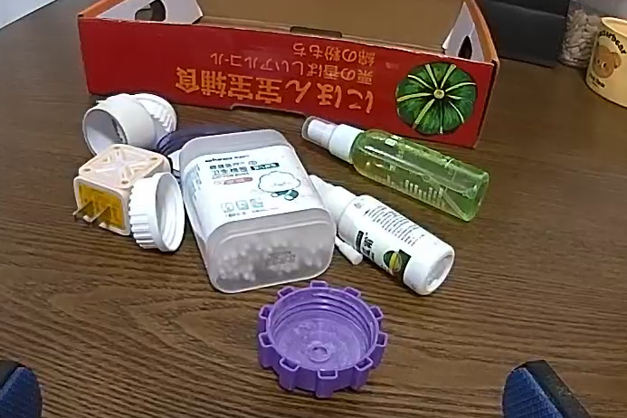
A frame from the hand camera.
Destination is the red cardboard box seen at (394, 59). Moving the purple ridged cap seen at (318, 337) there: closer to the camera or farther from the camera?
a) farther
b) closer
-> a
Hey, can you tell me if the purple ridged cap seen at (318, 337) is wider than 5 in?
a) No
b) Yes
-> a
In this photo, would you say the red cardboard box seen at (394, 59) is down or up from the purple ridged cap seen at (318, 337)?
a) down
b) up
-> b
